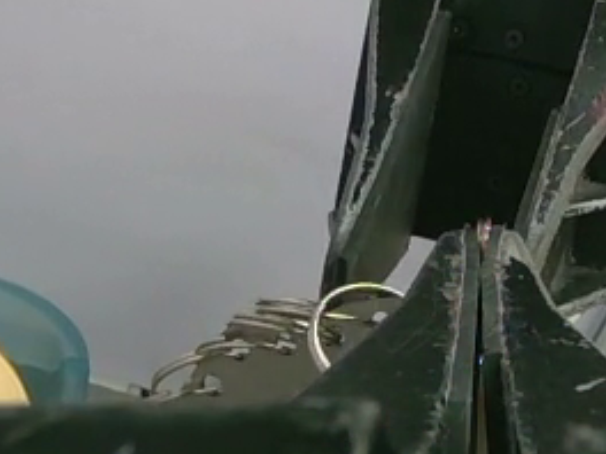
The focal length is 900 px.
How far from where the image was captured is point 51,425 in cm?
3.7

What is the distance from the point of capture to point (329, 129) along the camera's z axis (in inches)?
28.80

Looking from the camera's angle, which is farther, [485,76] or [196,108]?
[196,108]

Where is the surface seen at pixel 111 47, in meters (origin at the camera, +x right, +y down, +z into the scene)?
(-0.142, -0.137, 0.702)

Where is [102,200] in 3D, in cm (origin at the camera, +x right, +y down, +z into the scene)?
(-15.6, -2.3, 75.8)

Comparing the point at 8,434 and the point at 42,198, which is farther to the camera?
the point at 42,198

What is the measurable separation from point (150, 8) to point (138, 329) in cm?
27.6

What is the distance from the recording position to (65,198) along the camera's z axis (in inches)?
29.82

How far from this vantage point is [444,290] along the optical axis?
0.369ft

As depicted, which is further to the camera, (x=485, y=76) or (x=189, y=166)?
(x=189, y=166)

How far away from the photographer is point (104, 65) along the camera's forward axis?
2.324ft

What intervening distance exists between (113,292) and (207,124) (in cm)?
16.8

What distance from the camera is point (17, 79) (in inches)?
28.13

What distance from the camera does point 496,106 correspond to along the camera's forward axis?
225 mm

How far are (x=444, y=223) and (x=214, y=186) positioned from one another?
1.734 feet

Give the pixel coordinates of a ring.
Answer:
[343,315]

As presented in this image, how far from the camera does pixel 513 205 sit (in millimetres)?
229

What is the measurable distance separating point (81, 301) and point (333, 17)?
1.042 ft
